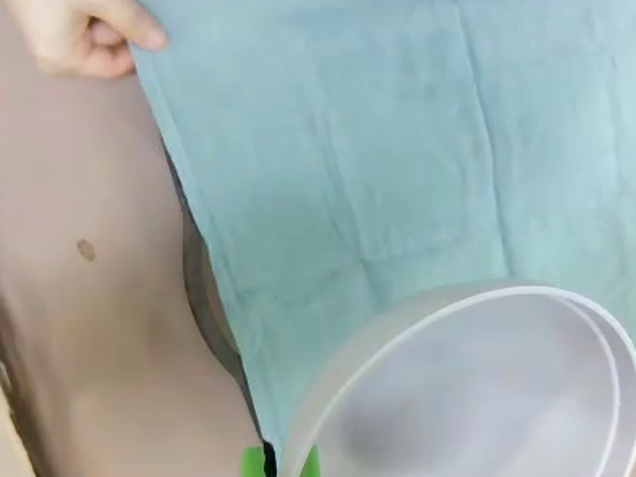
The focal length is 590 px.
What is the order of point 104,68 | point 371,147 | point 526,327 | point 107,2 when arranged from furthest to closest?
point 371,147 → point 104,68 → point 107,2 → point 526,327

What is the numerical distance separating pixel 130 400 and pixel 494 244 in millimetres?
286

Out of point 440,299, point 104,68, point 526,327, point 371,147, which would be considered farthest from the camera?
point 371,147

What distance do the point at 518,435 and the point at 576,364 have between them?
0.032 m

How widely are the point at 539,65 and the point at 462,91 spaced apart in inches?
2.43

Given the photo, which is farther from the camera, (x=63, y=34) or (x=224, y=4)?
(x=224, y=4)

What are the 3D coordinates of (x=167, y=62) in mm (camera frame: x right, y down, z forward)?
(-97, -114, 359)

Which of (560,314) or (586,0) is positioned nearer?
(560,314)

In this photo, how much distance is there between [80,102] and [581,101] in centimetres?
35.2

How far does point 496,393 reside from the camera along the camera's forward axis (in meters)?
0.178

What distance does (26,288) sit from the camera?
1.283 feet

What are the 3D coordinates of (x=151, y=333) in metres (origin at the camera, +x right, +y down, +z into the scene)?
(-0.119, 0.067, 0.402)

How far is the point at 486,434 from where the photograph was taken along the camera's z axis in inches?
7.19

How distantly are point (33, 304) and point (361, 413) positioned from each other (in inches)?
12.31

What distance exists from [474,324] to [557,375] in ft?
0.116

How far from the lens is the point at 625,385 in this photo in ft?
0.542

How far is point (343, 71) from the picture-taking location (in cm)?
37.0

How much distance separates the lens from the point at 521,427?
181 mm

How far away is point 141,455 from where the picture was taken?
1.362ft

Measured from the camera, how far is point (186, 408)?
412 millimetres

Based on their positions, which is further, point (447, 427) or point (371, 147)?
point (371, 147)

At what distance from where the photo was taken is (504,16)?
0.365 metres

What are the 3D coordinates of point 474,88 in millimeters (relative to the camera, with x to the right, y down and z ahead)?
(106, -103, 381)
